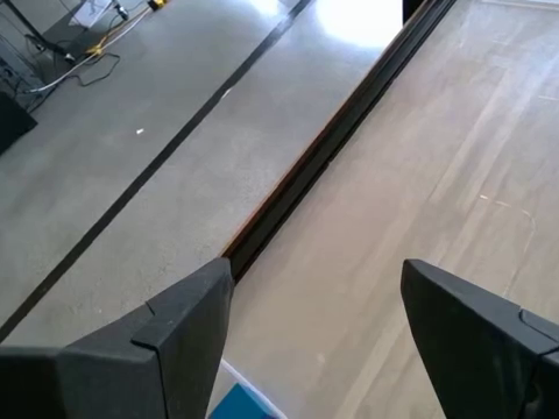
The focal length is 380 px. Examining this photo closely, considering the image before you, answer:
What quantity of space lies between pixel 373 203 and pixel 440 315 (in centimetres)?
25.6

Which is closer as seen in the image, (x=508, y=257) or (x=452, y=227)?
(x=508, y=257)

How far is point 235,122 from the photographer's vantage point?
1.761m

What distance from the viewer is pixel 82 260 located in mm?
1573

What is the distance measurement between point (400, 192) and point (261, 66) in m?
1.770

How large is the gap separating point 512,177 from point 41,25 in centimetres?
317.6

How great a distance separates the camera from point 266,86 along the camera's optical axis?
1.838 m

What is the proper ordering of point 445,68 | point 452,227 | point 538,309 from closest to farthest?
point 538,309
point 452,227
point 445,68

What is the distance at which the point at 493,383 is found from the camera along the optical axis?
0.067m

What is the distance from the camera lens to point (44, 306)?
4.905ft

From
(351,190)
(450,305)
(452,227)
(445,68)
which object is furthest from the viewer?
(445,68)

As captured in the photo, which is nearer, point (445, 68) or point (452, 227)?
point (452, 227)

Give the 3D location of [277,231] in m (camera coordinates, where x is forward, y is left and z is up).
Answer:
(0.346, 0.002, -0.020)

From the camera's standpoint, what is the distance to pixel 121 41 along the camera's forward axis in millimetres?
2531

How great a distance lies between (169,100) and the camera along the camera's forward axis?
2.007m

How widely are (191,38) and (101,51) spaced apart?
0.718 m

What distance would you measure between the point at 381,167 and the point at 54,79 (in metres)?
2.762

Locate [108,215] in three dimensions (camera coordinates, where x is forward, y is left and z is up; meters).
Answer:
(1.674, 0.766, -0.029)

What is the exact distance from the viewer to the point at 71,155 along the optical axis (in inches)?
78.50

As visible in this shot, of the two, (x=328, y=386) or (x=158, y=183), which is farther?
(x=158, y=183)

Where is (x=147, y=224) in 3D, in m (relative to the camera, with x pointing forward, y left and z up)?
(1.577, 0.557, -0.062)

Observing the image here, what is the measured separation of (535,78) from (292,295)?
0.302 m

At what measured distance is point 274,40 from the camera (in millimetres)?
2031
